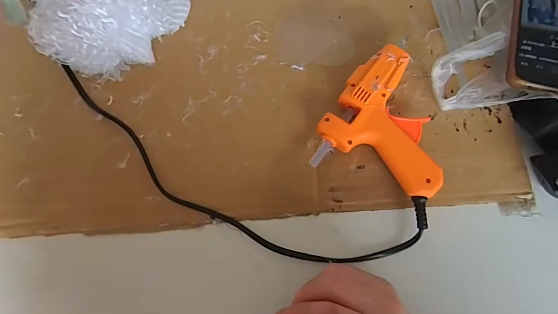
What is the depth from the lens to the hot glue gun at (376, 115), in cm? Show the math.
Edges: (405, 51), (405, 194)
Actual size parallel to the image plane ~ 12.9 cm
Size in pixels = 194 - 51 = 143 px
Focal length ~ 330 px
Distance from the camera = focal length * actual size / size in pixels = 330 * 12.9 / 143 = 29.8 cm
